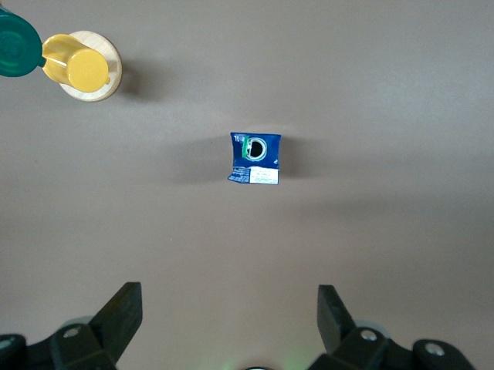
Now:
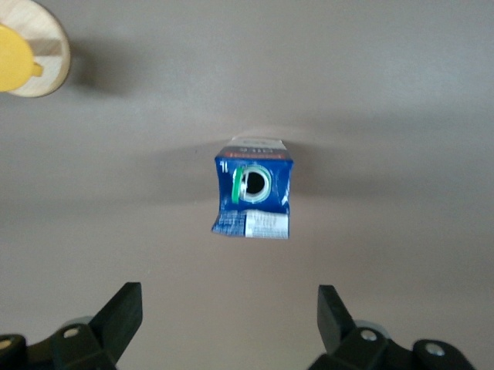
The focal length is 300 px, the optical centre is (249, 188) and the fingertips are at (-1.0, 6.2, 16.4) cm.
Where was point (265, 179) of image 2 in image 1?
[263, 146]
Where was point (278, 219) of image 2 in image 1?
[271, 172]
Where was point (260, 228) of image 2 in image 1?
[259, 178]
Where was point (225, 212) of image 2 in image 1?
[237, 167]
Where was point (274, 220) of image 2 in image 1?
[269, 173]
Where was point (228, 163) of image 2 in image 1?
[239, 135]
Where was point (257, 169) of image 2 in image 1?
[258, 140]
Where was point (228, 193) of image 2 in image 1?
[239, 155]
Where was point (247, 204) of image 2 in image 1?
[251, 162]
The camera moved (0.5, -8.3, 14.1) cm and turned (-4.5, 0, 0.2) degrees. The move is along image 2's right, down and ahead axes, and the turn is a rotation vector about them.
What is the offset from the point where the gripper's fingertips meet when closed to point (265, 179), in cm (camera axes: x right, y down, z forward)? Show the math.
Same point in image 1: (263, 146)
Lens distortion: small
With the camera's turn undone = (263, 146) rotated by (4.5, 0, -0.2) degrees = (263, 122)
Shift in y = 122 - 179 = -57 px
Pixels from centre = 122 - 188 = -66 px
Depth = (focal length * move down - pixels from centre * move ahead) / shift = (300 * (-8.3) - (-66) * 14.1) / (-57) = (-2490 - (-930.6)) / (-57) = -1559.4 / (-57) = 27.4 cm
Right of the camera = (x - centre x) * depth / focal length = (265 - 249) * 27.4 / 300 = 1.5 cm
Down from the camera = (y - centre y) * depth / focal length = (179 - 188) * 27.4 / 300 = -0.8 cm
From the fingertips = (right, down, depth) - fingertips = (1.5, -0.8, 27.4) - (-1.0, 6.2, 16.4) = (2.5, -7.0, 11.0) cm
Between the fingers? no
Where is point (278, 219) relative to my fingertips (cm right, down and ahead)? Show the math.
Same point in image 1: (271, 172)
Lens distortion: small
With the camera's turn undone = (271, 172) rotated by (4.5, 0, -0.2) degrees = (271, 148)
Shift in y = 148 - 219 = -71 px
Pixels from centre = 148 - 188 = -40 px
Depth = (focal length * move down - pixels from centre * move ahead) / shift = (300 * (-8.3) - (-40) * 14.1) / (-71) = (-2490 - (-564)) / (-71) = -1926 / (-71) = 27.1 cm
Right of the camera = (x - centre x) * depth / focal length = (278 - 249) * 27.1 / 300 = 2.6 cm
Down from the camera = (y - centre y) * depth / focal length = (219 - 188) * 27.1 / 300 = 2.8 cm
From the fingertips = (right, down, depth) - fingertips = (2.6, 2.8, 27.1) - (-1.0, 6.2, 16.4) = (3.6, -3.4, 10.7) cm
Between the fingers? no
